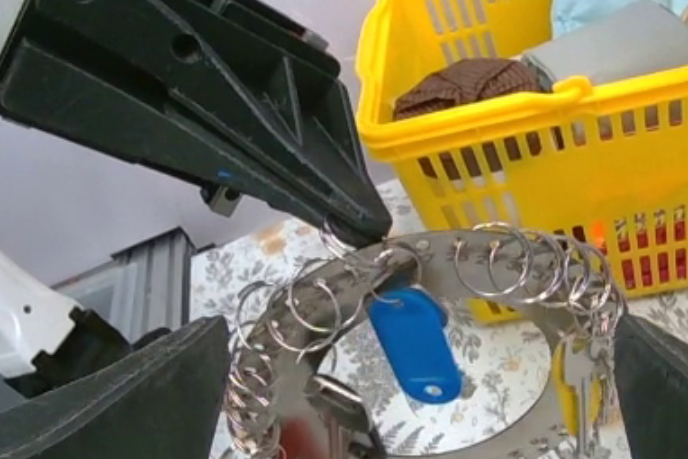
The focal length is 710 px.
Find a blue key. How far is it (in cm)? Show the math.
Position in the image: (407, 315)
Edges: (388, 358), (444, 334)
Span in pixels = sqrt((444 - 388)^2 + (358 - 334)^2) = 61 px
Real span ≈ 1.9 cm
Distance from the camera = focal length * real span / span in pixels = 710 * 1.9 / 61 = 22.1 cm
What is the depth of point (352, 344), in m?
0.678
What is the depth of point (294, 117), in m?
0.228
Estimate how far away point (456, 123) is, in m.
0.468
